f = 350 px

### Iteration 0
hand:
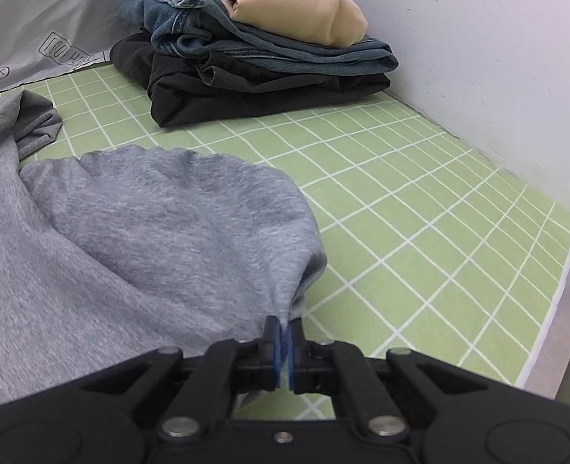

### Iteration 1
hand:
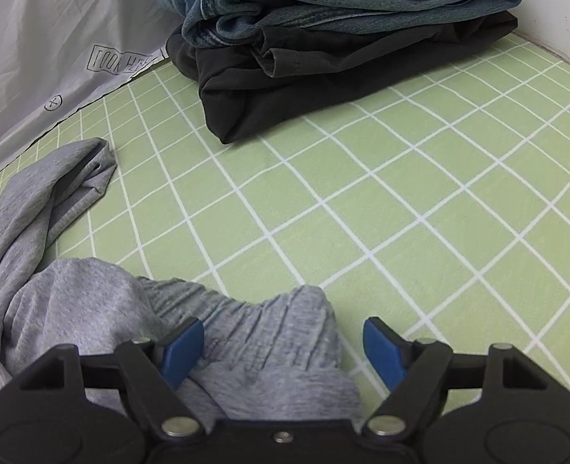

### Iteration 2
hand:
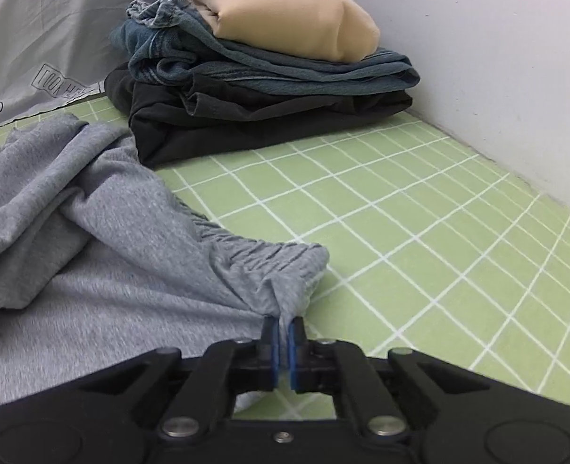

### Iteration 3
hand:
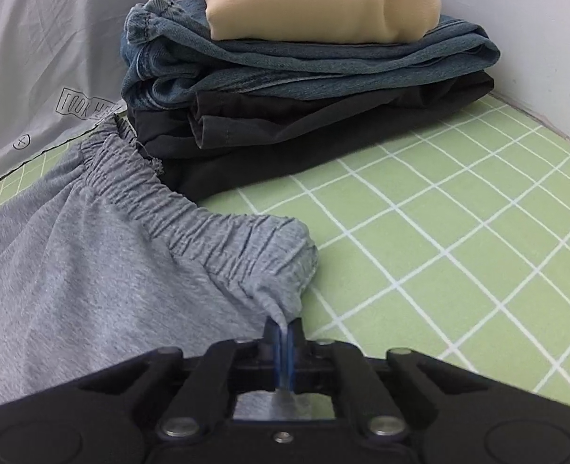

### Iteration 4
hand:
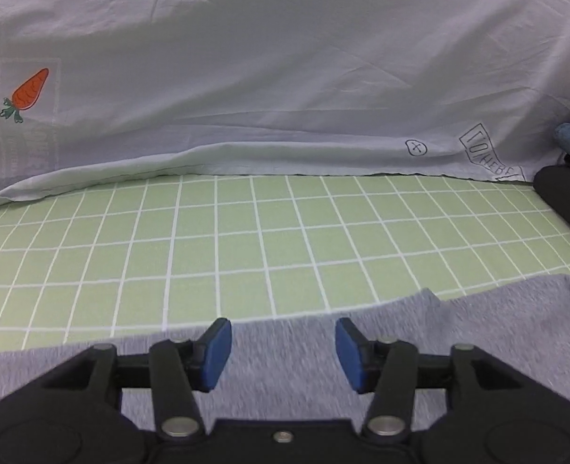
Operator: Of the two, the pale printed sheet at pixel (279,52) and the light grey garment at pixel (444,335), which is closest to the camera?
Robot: The light grey garment.
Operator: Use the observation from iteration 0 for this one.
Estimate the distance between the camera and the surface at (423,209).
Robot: 30.8 centimetres.
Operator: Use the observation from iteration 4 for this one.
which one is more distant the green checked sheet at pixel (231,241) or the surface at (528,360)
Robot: The green checked sheet at pixel (231,241).
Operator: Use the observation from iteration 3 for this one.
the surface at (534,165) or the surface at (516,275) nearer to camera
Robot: The surface at (516,275).
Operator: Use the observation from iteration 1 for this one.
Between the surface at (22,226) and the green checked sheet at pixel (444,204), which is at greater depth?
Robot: The surface at (22,226).
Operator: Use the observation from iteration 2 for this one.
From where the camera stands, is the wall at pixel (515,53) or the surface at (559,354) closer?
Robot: The surface at (559,354).
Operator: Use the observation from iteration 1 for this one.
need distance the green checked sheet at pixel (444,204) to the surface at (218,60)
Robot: 18.5 centimetres.
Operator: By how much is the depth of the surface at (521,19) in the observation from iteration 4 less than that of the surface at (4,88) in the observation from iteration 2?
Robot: 7.5 centimetres.
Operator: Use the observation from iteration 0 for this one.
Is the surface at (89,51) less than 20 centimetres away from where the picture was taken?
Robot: No.
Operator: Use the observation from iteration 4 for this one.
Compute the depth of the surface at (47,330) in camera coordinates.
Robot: 20.9 centimetres.
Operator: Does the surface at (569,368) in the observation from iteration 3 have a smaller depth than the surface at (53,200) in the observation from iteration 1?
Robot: Yes.
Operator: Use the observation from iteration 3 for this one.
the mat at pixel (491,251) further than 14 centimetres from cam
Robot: Yes.
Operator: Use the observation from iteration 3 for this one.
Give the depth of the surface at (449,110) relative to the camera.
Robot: 27.7 centimetres.
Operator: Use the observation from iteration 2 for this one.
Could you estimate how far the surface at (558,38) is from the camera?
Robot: 23.9 centimetres.
